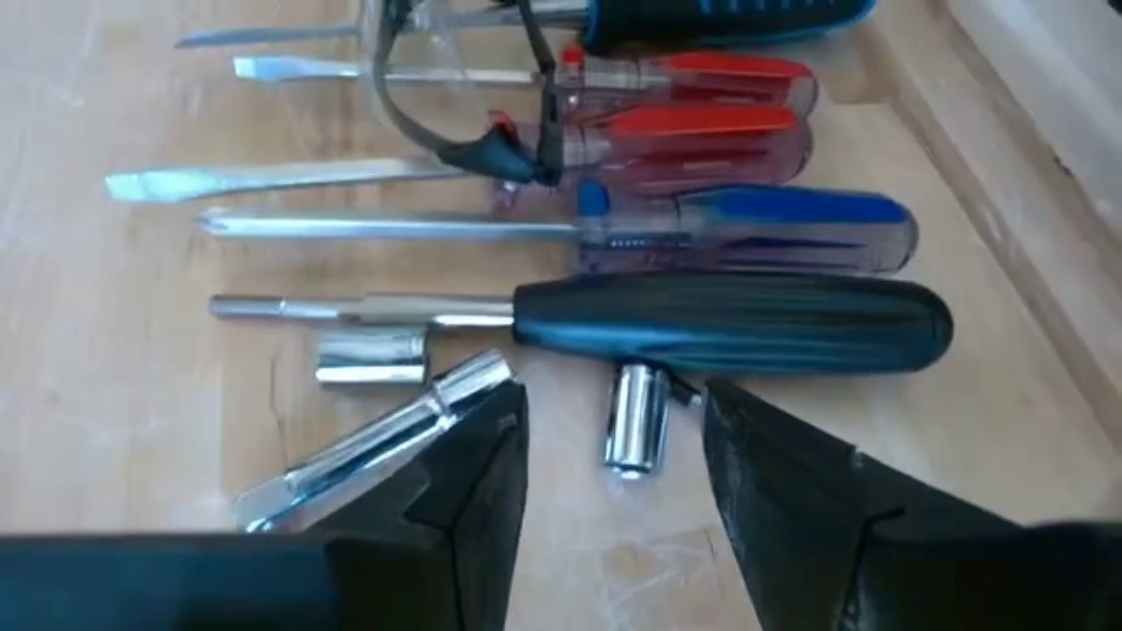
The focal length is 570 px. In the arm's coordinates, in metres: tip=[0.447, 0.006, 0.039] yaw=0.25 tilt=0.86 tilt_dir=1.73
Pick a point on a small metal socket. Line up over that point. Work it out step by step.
Small metal socket: at (372, 356)
Going straight down, the gripper lands at: (579, 468)
Error right in the image ~ -0.054 m
Error up in the image ~ 0.023 m
Image right, in the arm's axes = (cos(yaw), sin(yaw)) = (cos(0.25), sin(0.25)) = (0.969, 0.247)
Image up, in the arm's axes = (-sin(yaw), cos(yaw)) = (-0.247, 0.969)
Move = error right * image right + error up * image up = -0.054 * (0.969, 0.247) + 0.023 * (-0.247, 0.969) = (-0.058, 0.009) m
Target = tip + move = (0.447, 0.006) + (-0.058, 0.009) = (0.389, 0.015) m
Distance to move = sqrt((-0.058)**2 + 0.009**2) = 0.059 m
Lined up already (within 0.02 m)? 0.059 >= 0.02, so no
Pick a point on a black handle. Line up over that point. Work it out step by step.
Black handle: at (719, 323)
Going straight down, the gripper lands at: (579, 468)
Error right in the image ~ 0.034 m
Error up in the image ~ 0.032 m
Image right, in the arm's axes = (cos(yaw), sin(yaw)) = (cos(0.25), sin(0.25)) = (0.969, 0.247)
Image up, in the arm's axes = (-sin(yaw), cos(yaw)) = (-0.247, 0.969)
Move = error right * image right + error up * image up = 0.034 * (0.969, 0.247) + 0.032 * (-0.247, 0.969) = (0.025, 0.039) m
Target = tip + move = (0.447, 0.006) + (0.025, 0.039) = (0.472, 0.045) m
Distance to move = sqrt(0.025**2 + 0.039**2) = 0.046 m
Lined up already (within 0.02 m)? 0.046 >= 0.02, so no
